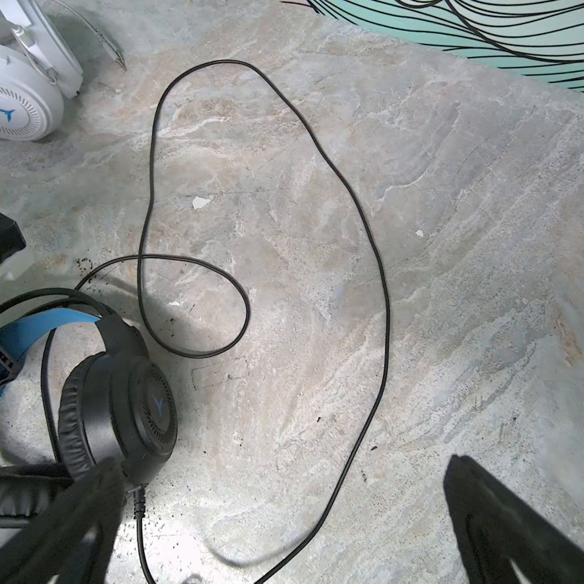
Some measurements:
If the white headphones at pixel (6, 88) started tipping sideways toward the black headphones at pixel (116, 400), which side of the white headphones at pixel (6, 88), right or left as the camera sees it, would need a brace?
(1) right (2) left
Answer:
1
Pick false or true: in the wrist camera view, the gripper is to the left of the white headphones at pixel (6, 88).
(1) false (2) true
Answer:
1
